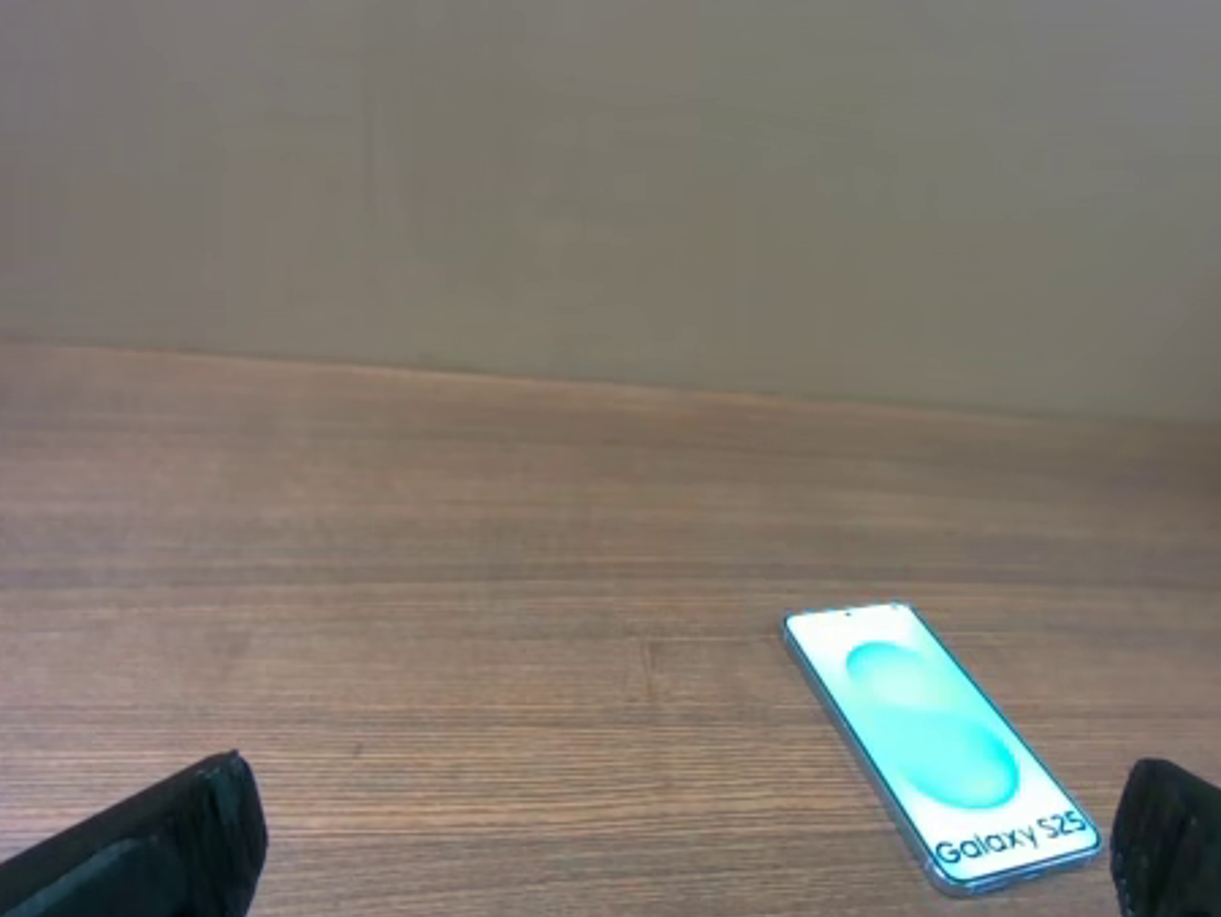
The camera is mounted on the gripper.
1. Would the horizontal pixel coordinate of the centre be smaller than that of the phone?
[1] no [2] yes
2
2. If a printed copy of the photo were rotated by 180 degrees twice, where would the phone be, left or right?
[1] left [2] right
2
